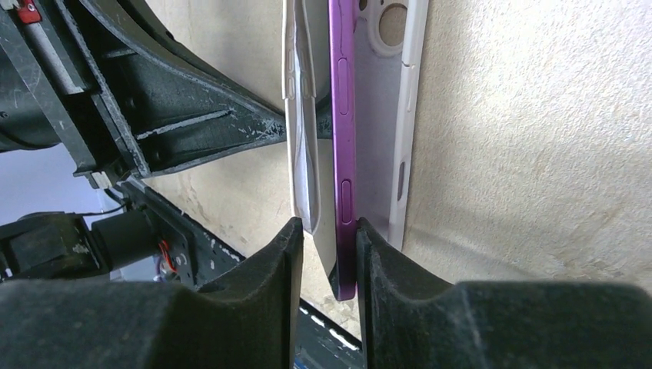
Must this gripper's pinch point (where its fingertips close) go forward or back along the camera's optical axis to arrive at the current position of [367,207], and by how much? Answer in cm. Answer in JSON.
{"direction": "forward", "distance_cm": 2.5}

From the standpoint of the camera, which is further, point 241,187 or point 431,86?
point 241,187

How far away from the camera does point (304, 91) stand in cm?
14.1

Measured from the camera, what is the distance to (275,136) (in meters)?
0.18

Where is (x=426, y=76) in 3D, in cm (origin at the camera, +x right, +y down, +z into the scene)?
(3.9, -4.7, 13.8)

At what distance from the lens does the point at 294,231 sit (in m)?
0.12

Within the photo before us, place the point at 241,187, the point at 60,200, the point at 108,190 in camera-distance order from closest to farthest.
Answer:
the point at 241,187 → the point at 108,190 → the point at 60,200

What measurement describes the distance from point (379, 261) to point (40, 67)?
160 millimetres

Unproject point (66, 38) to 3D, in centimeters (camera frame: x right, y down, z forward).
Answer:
(-11.2, -6.4, 13.9)

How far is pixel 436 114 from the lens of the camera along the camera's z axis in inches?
5.50

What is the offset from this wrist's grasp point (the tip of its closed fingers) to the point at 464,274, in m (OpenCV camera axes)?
(0.062, 0.023, 0.003)

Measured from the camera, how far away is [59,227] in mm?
334

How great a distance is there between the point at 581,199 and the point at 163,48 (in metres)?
0.19

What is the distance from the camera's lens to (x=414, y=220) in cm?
16.3

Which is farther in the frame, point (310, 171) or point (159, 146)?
point (159, 146)

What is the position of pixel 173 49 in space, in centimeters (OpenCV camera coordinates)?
(-8.3, -7.3, 17.2)

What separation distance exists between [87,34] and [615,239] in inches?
8.70

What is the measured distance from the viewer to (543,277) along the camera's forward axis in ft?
0.42

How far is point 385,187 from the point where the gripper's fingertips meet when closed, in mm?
35

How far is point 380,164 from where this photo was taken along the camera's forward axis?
16.3 cm

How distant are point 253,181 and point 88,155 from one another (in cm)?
11.1

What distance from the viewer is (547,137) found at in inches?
4.52

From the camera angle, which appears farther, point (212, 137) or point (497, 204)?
point (212, 137)

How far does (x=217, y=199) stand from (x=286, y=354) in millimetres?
234

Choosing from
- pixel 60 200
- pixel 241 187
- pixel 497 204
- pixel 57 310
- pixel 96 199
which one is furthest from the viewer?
pixel 96 199

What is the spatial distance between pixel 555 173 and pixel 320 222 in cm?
9.1

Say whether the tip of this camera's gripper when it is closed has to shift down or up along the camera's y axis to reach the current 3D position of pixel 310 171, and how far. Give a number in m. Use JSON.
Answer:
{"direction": "up", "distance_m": 0.023}
